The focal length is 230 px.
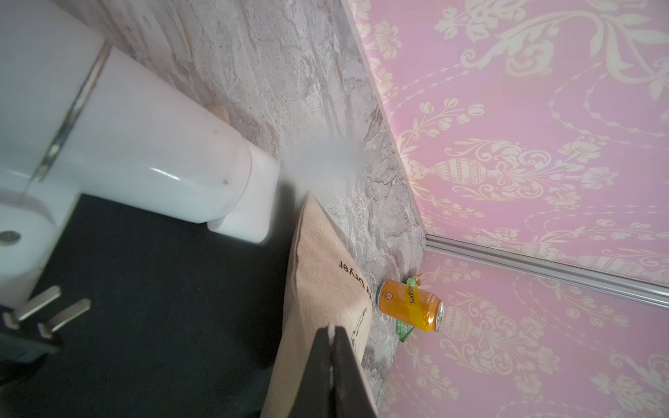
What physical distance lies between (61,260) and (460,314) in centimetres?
77.7

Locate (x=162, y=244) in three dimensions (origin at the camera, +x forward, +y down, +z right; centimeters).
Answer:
(16.3, 2.5, -11.8)

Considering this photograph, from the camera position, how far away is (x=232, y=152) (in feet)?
0.458

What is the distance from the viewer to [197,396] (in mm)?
186

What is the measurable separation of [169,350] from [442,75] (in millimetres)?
441

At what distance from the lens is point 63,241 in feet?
0.416

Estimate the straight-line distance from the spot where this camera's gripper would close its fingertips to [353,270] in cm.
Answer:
18.5

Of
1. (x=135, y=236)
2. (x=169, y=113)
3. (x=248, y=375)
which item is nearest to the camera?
(x=169, y=113)

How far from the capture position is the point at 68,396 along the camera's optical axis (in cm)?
13.3

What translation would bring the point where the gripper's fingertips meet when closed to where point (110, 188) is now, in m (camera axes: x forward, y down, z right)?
(0.012, -0.058, -0.101)

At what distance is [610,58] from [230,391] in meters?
0.507

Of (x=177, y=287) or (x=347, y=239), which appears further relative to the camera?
(x=347, y=239)

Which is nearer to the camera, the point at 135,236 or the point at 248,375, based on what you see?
the point at 135,236

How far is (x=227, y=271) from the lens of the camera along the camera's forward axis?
0.203 m

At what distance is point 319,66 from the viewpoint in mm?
278

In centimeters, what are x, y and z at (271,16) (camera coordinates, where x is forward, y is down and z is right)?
(22.1, -16.7, -5.7)

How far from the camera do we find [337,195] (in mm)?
335

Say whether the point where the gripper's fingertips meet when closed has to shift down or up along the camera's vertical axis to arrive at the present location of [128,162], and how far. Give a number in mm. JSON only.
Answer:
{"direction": "up", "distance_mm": 68}

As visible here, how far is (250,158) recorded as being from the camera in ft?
0.507

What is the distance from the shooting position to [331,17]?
0.285m

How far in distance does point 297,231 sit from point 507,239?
609 mm

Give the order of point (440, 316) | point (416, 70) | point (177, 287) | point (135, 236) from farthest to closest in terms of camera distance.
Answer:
point (440, 316), point (416, 70), point (177, 287), point (135, 236)

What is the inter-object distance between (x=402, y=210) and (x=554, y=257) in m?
0.410

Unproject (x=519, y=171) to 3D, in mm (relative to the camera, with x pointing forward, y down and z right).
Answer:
(430, -58, 345)

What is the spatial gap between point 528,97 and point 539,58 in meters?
0.052

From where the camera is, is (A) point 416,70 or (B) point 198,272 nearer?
(B) point 198,272

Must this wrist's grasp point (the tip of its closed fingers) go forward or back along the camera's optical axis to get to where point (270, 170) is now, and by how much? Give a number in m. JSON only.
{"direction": "forward", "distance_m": 0.092}
